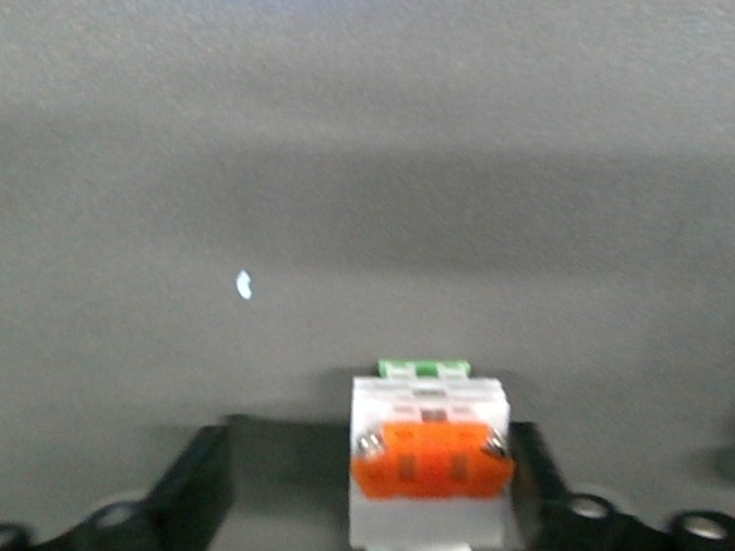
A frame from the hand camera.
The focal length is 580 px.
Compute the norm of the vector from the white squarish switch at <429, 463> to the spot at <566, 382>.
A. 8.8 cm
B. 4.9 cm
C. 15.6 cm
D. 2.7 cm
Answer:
B.
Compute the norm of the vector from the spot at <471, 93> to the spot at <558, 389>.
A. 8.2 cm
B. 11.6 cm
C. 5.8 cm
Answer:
A.
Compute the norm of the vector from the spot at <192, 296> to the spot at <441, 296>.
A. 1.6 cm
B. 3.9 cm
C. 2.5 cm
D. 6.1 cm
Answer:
D.
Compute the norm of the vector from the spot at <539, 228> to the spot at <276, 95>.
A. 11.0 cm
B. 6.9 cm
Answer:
B.
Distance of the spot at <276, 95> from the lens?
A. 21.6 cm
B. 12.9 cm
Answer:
B.
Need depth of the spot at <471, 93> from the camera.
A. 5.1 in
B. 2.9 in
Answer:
A.
